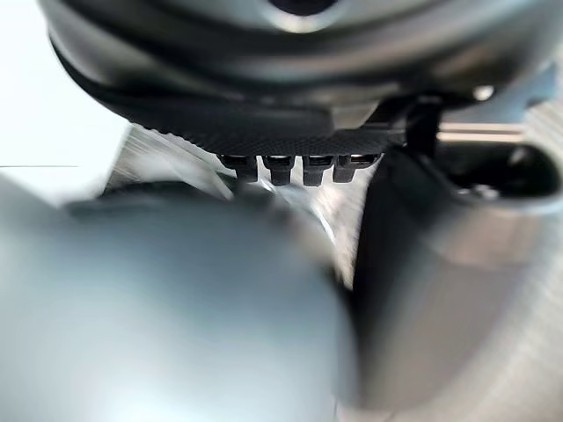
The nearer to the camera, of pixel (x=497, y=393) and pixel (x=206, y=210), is pixel (x=206, y=210).
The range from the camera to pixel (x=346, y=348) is 63mm.
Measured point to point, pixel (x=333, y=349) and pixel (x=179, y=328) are 42mm apart.
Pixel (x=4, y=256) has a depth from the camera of 77mm.
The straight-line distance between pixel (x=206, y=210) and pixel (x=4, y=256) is 60mm.
